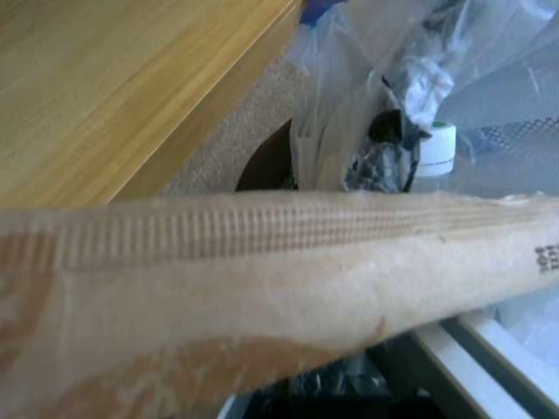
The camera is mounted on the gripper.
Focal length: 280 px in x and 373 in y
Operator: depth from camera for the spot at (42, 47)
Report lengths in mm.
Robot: 278
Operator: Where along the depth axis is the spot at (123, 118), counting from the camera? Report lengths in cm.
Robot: 28.5
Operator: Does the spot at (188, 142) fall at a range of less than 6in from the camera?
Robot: no
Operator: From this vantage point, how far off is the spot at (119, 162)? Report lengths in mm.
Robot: 274
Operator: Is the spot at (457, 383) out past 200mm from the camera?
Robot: no
